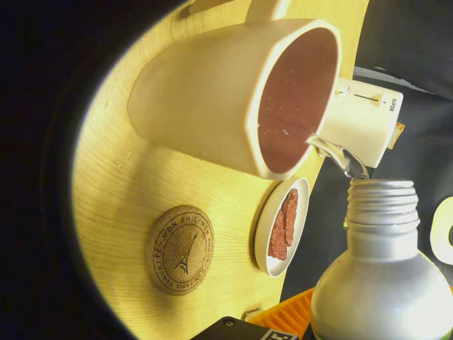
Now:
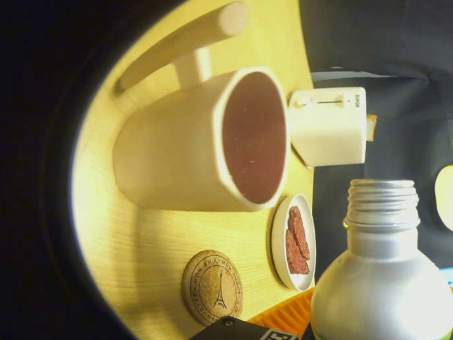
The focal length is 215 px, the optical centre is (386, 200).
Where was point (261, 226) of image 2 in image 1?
[256, 198]
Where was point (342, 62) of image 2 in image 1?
[386, 65]
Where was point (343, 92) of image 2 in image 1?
[382, 92]
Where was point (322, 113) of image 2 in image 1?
[355, 107]
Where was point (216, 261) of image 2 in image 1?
[195, 220]
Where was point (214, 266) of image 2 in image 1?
[191, 225]
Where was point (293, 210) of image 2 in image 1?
[292, 192]
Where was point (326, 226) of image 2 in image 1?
[315, 220]
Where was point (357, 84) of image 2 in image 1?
[396, 89]
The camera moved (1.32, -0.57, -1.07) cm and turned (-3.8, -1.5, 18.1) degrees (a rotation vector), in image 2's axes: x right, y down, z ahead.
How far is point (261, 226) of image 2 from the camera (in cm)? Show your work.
Same point in image 1: (256, 198)
Lens distortion: too large to triangulate
Depth by eye ≈ 25.3 cm
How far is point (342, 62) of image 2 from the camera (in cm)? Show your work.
Same point in image 1: (386, 65)
Lens distortion: too large to triangulate
Depth by eye ≈ 75.0 cm
